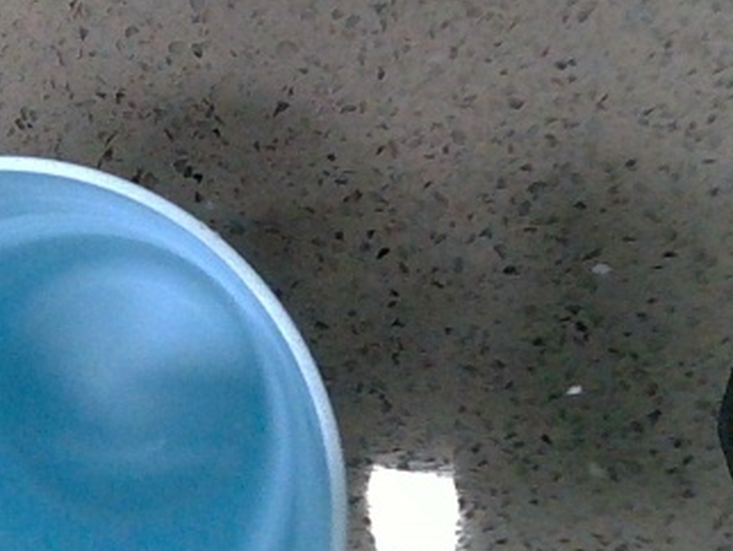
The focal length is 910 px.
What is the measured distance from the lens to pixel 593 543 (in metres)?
0.187

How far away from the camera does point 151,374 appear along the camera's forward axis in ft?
0.576

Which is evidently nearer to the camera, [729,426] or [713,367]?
[729,426]

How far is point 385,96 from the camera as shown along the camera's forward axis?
0.182 m

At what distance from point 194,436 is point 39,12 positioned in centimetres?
9.0

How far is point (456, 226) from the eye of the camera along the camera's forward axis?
0.601ft

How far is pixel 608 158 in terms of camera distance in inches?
7.33

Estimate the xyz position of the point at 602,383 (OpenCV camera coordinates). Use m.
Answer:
(0.045, 0.021, 0.186)

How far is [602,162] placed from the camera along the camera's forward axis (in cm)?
18.6

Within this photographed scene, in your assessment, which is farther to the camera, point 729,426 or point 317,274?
point 317,274

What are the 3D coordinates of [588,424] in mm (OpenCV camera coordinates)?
(42, 29, 186)

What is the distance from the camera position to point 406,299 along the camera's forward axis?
18.2 centimetres

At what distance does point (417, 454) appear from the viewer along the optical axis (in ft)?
0.600

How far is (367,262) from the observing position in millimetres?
181

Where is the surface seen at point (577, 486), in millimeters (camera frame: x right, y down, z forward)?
(40, 40, 186)

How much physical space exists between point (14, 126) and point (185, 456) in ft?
0.242

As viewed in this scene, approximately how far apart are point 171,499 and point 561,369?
0.080 metres

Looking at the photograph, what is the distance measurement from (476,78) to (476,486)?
0.263 feet

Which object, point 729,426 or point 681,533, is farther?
point 681,533

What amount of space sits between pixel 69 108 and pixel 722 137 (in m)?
0.131

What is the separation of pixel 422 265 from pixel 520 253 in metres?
0.019
